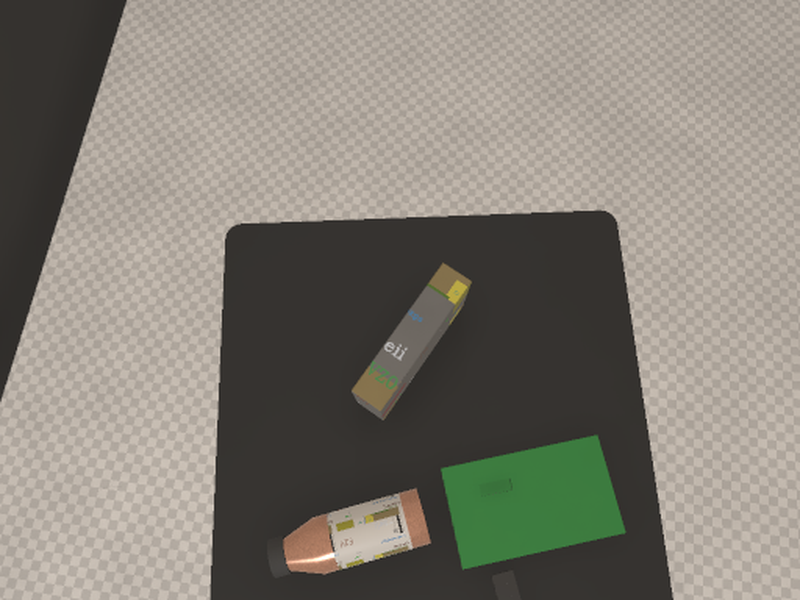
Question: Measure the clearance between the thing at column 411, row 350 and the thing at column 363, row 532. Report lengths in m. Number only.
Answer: 0.063

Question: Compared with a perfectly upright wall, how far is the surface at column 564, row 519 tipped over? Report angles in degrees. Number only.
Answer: 90

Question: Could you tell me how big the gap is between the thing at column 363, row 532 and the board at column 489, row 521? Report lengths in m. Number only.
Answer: 0.022

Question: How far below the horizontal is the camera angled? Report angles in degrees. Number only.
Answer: 74

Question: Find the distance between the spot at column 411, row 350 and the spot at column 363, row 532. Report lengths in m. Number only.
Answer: 0.148

